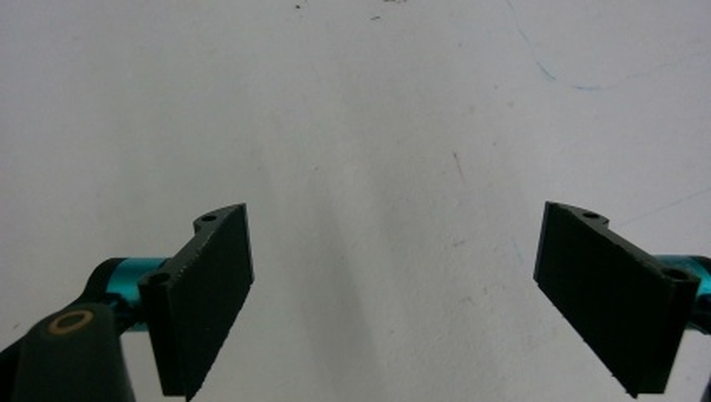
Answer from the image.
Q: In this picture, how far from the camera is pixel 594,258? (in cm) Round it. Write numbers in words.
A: eight centimetres
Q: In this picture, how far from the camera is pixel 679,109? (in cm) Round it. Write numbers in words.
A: twenty centimetres
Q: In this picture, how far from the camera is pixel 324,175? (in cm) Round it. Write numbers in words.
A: eighteen centimetres
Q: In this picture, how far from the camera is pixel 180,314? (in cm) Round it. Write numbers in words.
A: six centimetres
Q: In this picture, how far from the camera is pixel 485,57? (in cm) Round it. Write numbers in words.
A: nineteen centimetres
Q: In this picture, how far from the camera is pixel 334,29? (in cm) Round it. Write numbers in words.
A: nineteen centimetres
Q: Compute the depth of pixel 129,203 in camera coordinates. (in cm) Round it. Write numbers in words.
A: seventeen centimetres
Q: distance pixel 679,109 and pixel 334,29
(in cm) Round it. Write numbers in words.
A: nineteen centimetres
